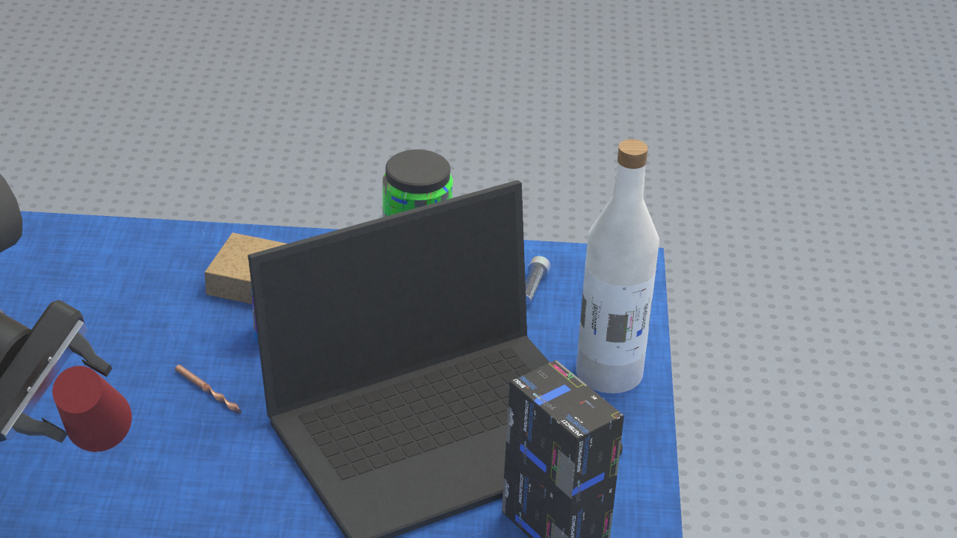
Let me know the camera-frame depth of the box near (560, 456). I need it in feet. 5.4 feet
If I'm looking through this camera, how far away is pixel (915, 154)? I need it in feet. 13.4 feet
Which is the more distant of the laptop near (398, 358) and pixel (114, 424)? The laptop near (398, 358)
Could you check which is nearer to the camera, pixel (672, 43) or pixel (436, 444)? Pixel (436, 444)
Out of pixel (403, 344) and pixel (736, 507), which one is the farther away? Pixel (736, 507)
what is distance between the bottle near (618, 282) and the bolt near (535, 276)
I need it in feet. 0.8 feet
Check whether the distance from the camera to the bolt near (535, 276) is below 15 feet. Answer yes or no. Yes
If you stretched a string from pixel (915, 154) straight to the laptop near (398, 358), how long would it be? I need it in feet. 8.1 feet
